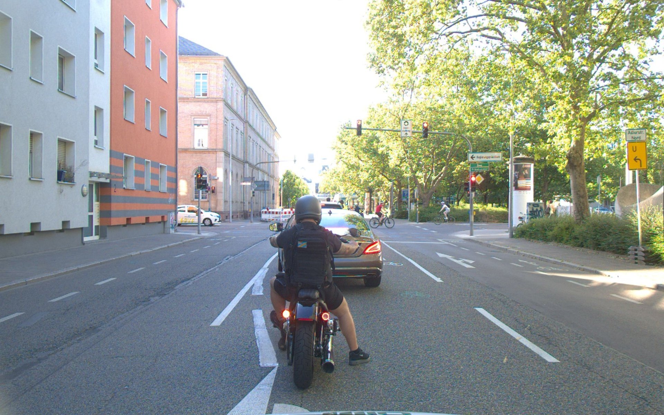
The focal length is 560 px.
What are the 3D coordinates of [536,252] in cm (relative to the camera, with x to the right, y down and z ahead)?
(685, 157, 1915)

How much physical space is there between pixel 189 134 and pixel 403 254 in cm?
3465

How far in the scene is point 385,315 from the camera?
7.80m

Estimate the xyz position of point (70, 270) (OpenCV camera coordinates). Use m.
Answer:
(-6.44, 1.51, 13.45)

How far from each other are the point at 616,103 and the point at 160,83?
68.3ft

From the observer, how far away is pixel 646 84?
21178 millimetres

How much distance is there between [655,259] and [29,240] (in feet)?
56.9

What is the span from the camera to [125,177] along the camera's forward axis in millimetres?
24257

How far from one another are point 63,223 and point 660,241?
17756 mm

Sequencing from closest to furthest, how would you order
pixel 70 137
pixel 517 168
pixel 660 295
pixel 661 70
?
pixel 660 295 < pixel 70 137 < pixel 661 70 < pixel 517 168

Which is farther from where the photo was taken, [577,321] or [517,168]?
[517,168]

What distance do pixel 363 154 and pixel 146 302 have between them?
69597mm

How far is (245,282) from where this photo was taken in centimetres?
1136

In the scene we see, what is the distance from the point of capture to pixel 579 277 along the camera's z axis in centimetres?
1284

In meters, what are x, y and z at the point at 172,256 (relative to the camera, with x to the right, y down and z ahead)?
(-5.09, 1.55, 17.23)

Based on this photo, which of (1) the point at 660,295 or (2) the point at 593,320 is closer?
(2) the point at 593,320

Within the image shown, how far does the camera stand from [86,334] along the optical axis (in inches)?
273

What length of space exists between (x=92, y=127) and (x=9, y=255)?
6.43m

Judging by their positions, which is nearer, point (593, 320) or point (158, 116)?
point (593, 320)

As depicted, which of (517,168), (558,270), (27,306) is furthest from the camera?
(517,168)

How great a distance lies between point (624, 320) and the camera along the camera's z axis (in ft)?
25.8

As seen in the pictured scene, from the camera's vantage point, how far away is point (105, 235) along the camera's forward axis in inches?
862

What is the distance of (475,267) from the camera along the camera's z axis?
47.8ft
